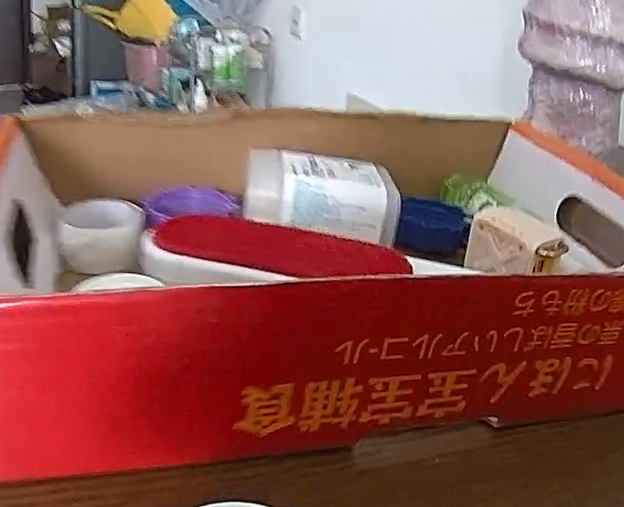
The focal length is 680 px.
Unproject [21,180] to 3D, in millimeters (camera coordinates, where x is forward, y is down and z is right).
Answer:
(318, -40, -142)

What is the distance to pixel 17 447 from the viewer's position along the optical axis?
0.194 metres

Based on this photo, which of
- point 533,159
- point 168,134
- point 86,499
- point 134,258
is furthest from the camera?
point 533,159

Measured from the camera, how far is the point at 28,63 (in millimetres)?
4277

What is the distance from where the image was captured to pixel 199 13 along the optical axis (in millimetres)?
2311

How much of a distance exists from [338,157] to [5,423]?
289mm

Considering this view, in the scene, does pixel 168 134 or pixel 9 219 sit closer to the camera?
pixel 9 219

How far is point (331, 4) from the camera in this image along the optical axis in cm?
173.2

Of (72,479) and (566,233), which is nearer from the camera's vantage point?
(72,479)

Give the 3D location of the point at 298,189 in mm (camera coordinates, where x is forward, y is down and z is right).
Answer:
(363, -34, -7)

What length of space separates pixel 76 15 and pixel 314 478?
3029 millimetres

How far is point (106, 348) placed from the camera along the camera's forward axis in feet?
0.615

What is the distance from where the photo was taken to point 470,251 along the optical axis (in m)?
0.371

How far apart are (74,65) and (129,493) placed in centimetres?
311.8

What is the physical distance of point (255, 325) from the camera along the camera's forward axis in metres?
0.200

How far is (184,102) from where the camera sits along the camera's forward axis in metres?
2.232

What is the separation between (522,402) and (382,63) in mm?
1354

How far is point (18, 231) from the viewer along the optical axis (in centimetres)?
27.7

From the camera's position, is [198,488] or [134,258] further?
[134,258]

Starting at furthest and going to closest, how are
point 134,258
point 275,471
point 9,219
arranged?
point 134,258 > point 9,219 > point 275,471

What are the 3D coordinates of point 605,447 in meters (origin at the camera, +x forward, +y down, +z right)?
(0.256, 0.075, 0.123)

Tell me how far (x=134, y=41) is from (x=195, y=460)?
8.792 ft

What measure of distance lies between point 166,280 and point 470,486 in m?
0.163
